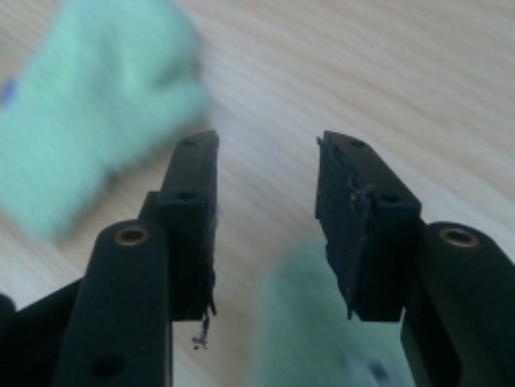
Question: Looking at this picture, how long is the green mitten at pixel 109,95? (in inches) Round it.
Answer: 4

